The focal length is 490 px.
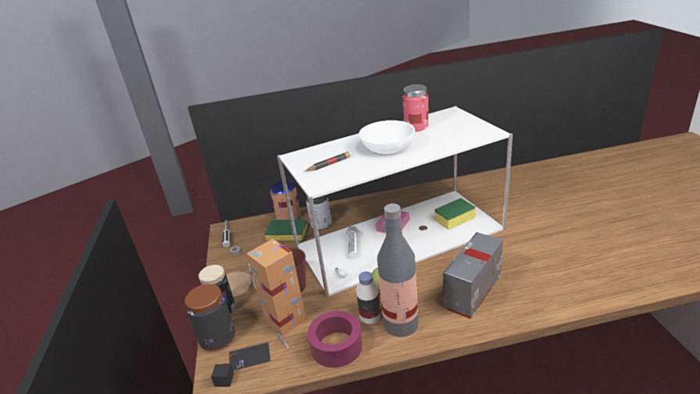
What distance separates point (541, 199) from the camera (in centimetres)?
140.9

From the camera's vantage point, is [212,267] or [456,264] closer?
[456,264]

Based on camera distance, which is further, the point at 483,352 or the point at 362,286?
the point at 483,352

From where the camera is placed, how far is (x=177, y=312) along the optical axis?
2.368m

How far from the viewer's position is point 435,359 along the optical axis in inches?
39.11

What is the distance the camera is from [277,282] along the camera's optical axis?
1.002 m

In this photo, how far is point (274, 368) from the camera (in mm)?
992

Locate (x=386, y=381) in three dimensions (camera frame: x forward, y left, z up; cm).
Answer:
(190.1, -14.2, -72.1)

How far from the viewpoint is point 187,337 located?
221.8 centimetres

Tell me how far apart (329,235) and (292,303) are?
337 mm

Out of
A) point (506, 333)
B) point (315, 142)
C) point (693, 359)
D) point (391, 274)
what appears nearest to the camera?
point (391, 274)

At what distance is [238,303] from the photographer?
3.839ft

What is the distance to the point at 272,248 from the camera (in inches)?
39.97

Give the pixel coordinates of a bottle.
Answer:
[368, 299]

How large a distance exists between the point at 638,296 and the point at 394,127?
662 millimetres

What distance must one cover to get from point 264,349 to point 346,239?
0.404 m

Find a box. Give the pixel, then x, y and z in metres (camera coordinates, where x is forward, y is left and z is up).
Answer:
(276,285), at (1.004, 0.151, -0.183)

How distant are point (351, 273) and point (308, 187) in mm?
282

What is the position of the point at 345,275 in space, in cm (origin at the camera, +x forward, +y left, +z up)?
(119.2, 1.1, -19.3)
